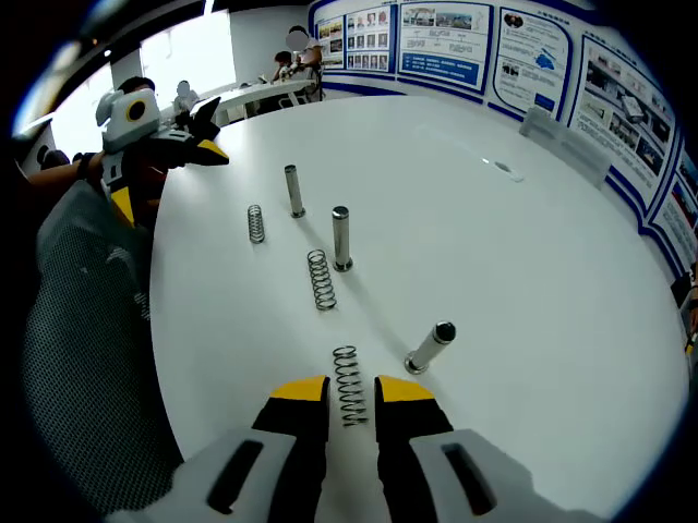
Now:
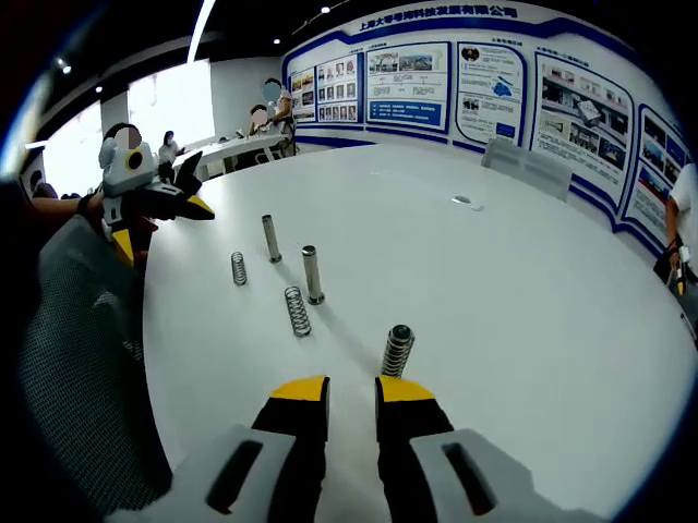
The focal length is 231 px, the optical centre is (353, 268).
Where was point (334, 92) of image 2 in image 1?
[364, 40]
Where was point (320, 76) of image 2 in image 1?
[349, 25]
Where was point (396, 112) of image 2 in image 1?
[430, 66]
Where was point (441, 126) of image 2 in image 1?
[477, 86]
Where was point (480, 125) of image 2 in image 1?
[518, 92]
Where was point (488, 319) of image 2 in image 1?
[520, 308]
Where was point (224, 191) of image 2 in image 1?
[244, 136]
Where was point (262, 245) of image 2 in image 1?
[283, 198]
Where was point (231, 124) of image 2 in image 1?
[254, 71]
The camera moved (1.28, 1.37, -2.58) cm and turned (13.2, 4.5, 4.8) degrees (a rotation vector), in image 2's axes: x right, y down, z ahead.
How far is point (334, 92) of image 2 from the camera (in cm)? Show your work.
Match in image 1: (364, 40)
Lens distortion: too large to triangulate
Estimated depth ≈ 260.1 cm
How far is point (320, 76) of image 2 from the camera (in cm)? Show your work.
Match in image 1: (349, 25)
Lens distortion: too large to triangulate
Estimated depth ≈ 262.0 cm
